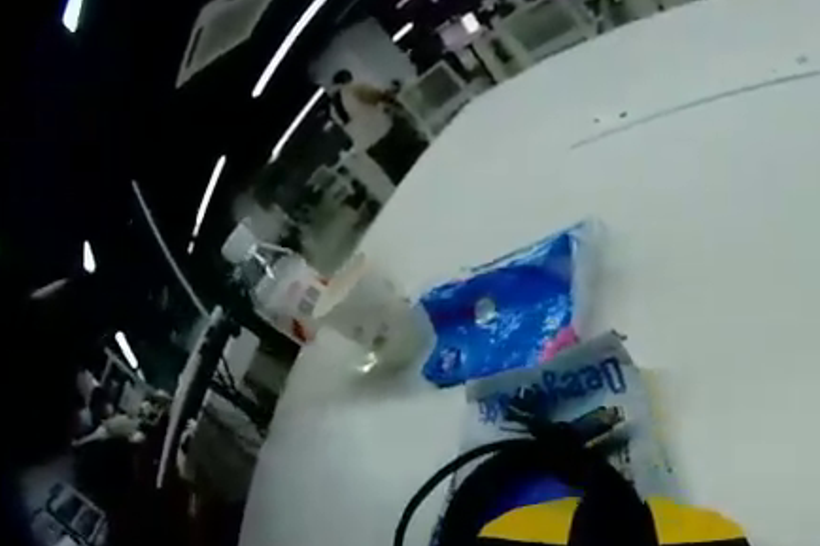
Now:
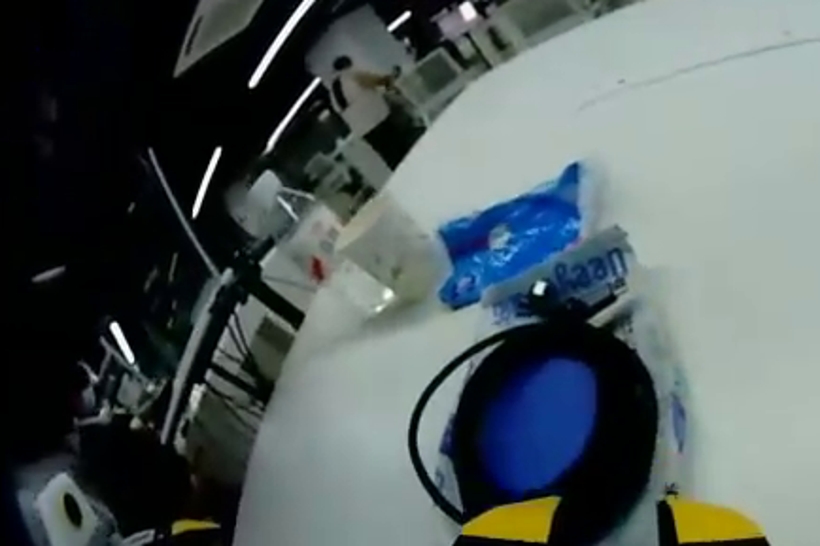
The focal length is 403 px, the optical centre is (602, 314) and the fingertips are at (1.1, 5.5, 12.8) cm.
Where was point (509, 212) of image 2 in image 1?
[496, 282]
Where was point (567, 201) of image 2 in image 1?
[559, 274]
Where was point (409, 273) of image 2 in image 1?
[392, 340]
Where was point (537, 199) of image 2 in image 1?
[526, 269]
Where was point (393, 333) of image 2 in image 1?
[381, 401]
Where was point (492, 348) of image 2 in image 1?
[477, 462]
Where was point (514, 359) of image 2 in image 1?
[500, 477]
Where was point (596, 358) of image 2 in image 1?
[591, 485]
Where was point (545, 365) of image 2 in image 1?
[538, 480]
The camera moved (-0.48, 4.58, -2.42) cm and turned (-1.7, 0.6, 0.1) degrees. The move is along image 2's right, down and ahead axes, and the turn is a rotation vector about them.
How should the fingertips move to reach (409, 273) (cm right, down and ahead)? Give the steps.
In image 1: (392, 340)
Lens distortion: too large to triangulate
Estimated depth ≈ 29.6 cm
Right of the camera ≈ -15.5 cm
Down from the camera ≈ -3.3 cm
Offset = (right, down, depth) - fingertips = (-15.5, -3.3, 29.6) - (1.1, 5.5, 12.8) = (-16.6, -8.8, 16.8) cm
Between the fingers? no
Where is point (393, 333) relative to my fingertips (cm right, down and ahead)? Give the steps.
In image 1: (381, 401)
Lens distortion: too large to triangulate
Estimated depth ≈ 30.9 cm
Right of the camera ≈ -17.7 cm
Down from the camera ≈ 1.6 cm
Offset = (right, down, depth) - fingertips = (-17.7, 1.6, 30.9) - (1.1, 5.5, 12.8) = (-18.8, -3.9, 18.1) cm
Between the fingers? no
